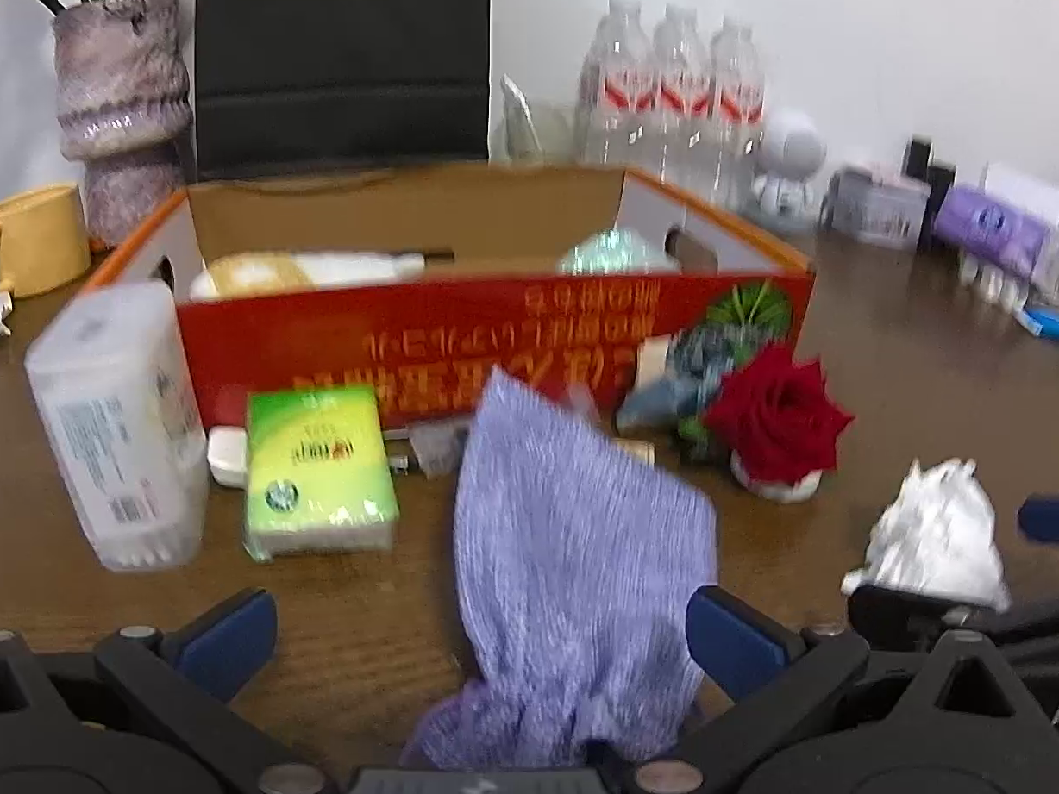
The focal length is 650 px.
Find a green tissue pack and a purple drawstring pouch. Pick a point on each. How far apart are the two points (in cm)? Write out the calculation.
Green tissue pack: at (320, 488), depth ≈ 20.5 cm
Purple drawstring pouch: at (540, 492), depth ≈ 19.8 cm
Difference in the image plane ≈ 7.0 cm
Depth difference = 20.5 - 19.8 = 0.7 cm
Distance = sqrt(difference in the image plane^2 + depth difference^2) = sqrt(7.0^2 + 0.7^2) = 7.0 cm
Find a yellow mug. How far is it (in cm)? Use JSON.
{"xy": [33, 235], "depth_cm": 40.5}
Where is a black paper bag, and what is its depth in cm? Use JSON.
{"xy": [344, 9], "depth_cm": 43.7}
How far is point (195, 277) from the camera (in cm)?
39.2
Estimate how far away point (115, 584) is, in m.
0.19
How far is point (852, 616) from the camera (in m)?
0.16
